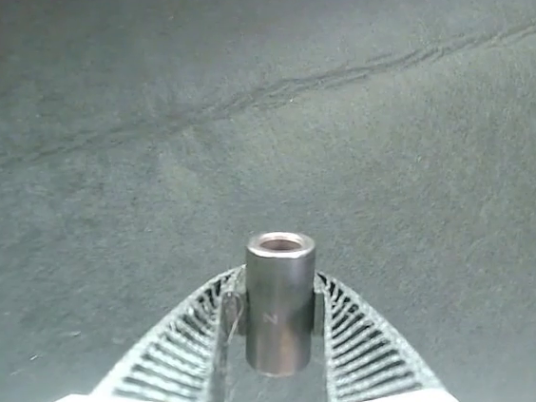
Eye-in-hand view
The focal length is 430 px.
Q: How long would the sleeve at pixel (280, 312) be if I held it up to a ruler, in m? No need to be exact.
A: At its longest, the sleeve at pixel (280, 312) measures roughly 0.04 meters.
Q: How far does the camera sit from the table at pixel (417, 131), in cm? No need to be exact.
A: The range from the camera to the table at pixel (417, 131) is 30 centimeters.
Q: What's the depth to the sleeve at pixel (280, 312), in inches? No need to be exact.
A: The camera is separated from the sleeve at pixel (280, 312) by 5 inches.
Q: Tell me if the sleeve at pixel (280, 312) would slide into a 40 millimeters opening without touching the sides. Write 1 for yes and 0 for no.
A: 1
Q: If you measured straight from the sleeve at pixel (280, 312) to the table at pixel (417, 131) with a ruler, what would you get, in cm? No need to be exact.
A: The straight-line distance between the sleeve at pixel (280, 312) and the table at pixel (417, 131) is 22 centimeters.
